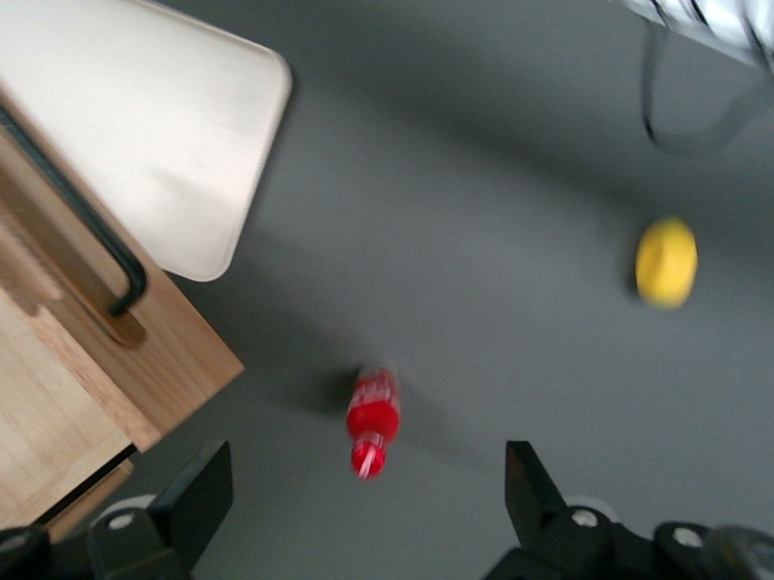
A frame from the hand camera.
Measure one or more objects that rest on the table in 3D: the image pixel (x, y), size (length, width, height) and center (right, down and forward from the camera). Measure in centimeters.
1. red bottle: [373, 413]; [4.6, 4.3, 18.6]; [-1.2, 11.9, 47.0] cm
2. yellow lemon: [666, 257]; [9.6, 5.0, 5.3]; [30.3, -3.1, 50.7] cm

